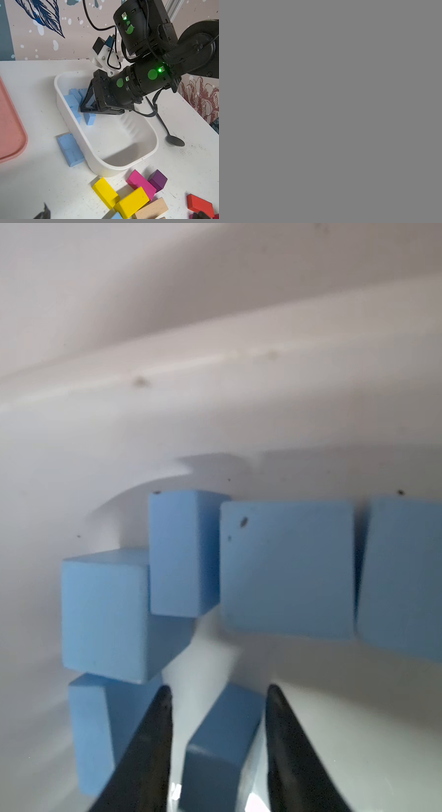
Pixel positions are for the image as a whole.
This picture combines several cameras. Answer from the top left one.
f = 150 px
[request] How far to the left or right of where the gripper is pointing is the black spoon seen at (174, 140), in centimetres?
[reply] right by 15.7
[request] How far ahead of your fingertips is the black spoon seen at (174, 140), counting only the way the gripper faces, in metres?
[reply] 0.317
